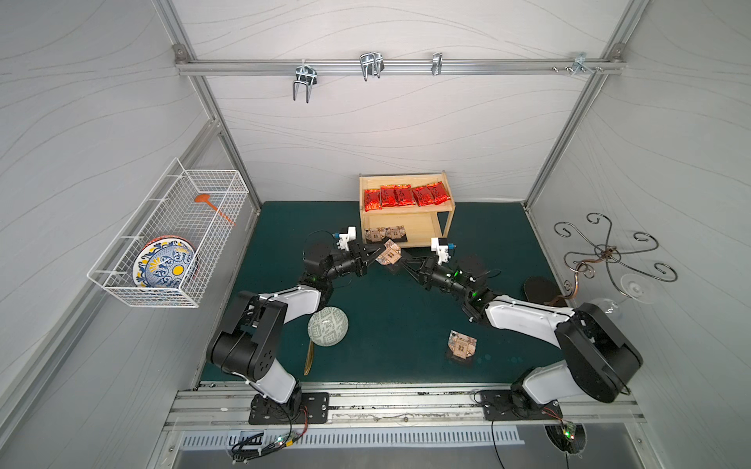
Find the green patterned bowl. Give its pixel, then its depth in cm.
(327, 326), 88.7 cm
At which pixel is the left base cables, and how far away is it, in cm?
(249, 447), 70.1 cm
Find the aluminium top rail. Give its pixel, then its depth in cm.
(182, 66), 78.1 cm
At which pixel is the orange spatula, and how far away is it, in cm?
(201, 197), 80.0 cm
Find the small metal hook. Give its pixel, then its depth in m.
(436, 68), 0.793 m
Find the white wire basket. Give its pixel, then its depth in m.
(170, 251), 0.635 m
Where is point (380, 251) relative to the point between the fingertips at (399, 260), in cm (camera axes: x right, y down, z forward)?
-5.3, -2.5, 1.6
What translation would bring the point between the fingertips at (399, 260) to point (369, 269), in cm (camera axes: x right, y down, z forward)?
-8.5, 2.4, 0.1
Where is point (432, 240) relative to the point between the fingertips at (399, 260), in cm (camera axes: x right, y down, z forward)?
9.3, -5.6, 1.0
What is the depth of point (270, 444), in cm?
68.5
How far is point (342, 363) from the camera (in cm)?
82.5
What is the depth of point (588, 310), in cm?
48.8
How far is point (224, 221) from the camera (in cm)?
70.1
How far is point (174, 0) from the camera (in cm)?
72.8
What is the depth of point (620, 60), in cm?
79.2
